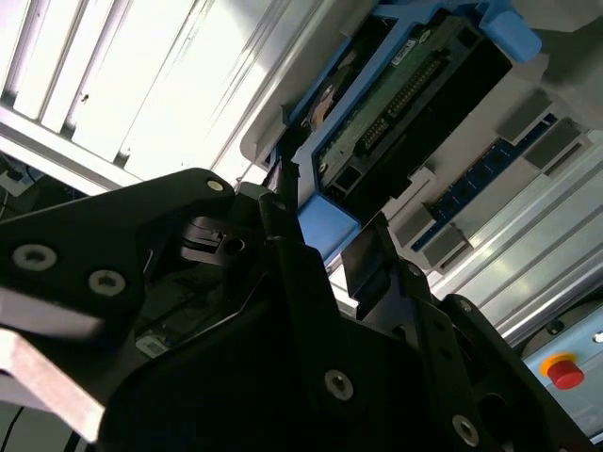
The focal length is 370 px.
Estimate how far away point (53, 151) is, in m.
0.277
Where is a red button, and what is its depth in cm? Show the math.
Pixel: (566, 376)
Opposite edges: (554, 384), (576, 365)
Size in pixels = √((576 - 554)² + (384 - 365)²) = 29 px
True size ≈ 2.8 cm
Depth = focal length · true size / size in pixels = 370 · 2.8 / 29 = 35.7 cm
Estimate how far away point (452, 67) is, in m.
0.111
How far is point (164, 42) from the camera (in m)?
0.242
